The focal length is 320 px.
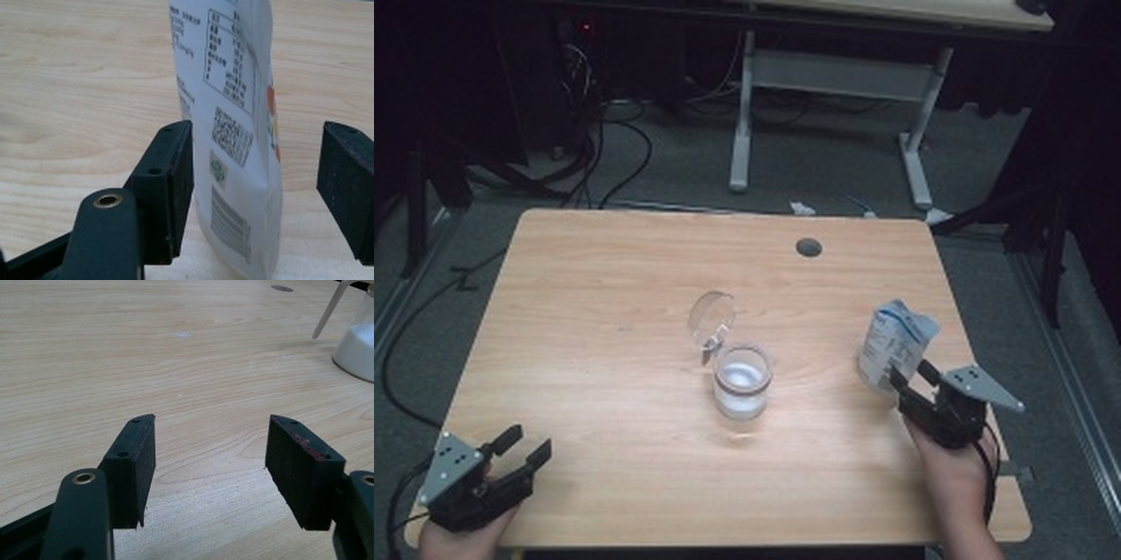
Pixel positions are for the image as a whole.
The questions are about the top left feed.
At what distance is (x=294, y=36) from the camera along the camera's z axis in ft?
1.092

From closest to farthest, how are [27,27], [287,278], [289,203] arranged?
1. [287,278]
2. [289,203]
3. [27,27]

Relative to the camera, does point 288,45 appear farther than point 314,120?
Yes

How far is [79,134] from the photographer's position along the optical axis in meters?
0.252

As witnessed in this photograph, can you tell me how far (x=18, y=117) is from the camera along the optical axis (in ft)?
0.907

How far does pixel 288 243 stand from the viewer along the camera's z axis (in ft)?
0.535

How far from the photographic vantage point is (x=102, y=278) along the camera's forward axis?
5.2cm

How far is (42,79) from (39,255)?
280 mm

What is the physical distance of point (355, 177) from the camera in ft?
0.247

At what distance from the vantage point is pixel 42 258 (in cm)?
7.0

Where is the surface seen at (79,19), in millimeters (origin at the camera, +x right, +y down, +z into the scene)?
(-132, -150, 419)

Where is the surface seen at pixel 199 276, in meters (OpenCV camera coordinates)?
(0.007, 0.066, 0.158)

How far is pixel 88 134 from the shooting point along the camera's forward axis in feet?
0.821

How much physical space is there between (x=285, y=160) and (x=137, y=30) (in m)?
0.256

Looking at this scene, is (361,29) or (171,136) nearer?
(171,136)

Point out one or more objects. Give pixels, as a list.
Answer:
- upright white printed paper pouch [232, 98]

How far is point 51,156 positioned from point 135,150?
0.191ft

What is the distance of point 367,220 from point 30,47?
0.385m
